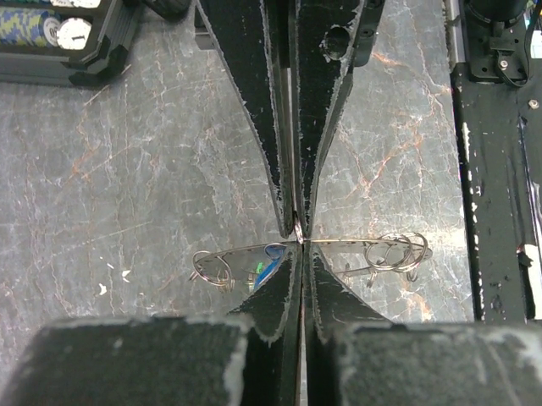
1. Which side would I find the poker chip case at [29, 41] on relative to my fingers, left or right?
Options: right | left
left
2. Give the depth of the poker chip case relative to the camera.
Options: 0.363 m | 0.824 m | 0.547 m | 1.242 m
0.363 m
